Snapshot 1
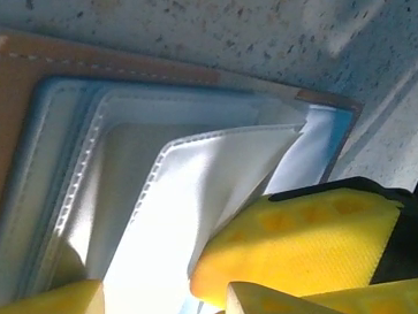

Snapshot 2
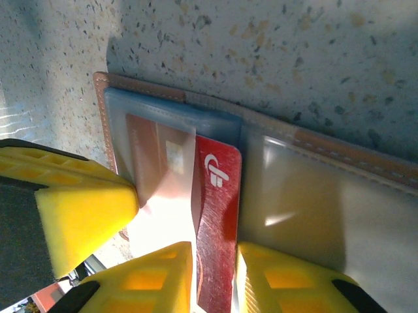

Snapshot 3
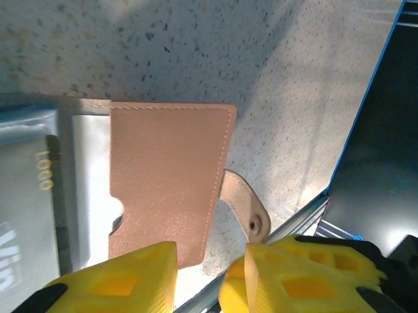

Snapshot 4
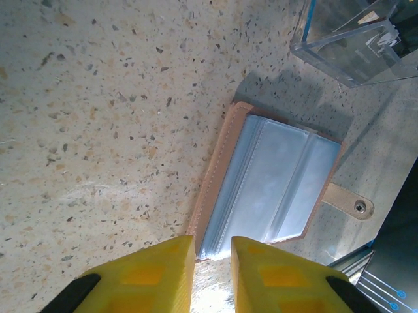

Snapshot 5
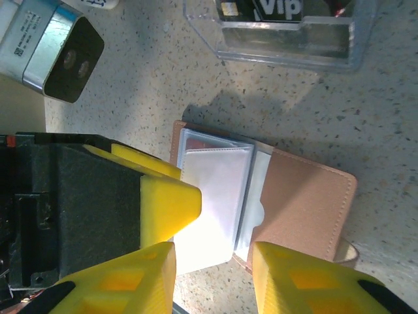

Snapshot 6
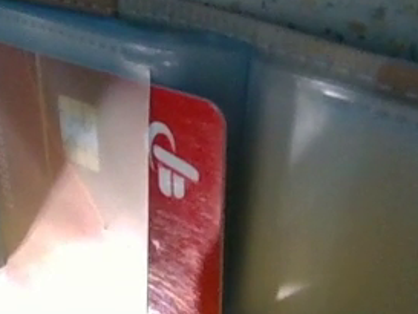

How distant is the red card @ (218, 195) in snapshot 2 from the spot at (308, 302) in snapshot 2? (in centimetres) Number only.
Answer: 3.8
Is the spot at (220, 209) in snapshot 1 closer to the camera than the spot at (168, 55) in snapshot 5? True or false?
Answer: True.
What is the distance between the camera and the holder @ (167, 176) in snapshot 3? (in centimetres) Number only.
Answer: 13.4
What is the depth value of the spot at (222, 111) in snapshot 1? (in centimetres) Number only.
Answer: 9.9
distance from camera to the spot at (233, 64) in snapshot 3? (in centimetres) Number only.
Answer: 17.7
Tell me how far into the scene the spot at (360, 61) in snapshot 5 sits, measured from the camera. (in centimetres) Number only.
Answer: 14.9
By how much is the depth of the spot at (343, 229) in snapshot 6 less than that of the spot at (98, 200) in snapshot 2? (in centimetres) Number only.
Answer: 2.6
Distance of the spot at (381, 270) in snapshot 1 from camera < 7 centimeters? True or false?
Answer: False.
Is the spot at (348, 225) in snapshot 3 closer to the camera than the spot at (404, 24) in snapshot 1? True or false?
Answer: False.
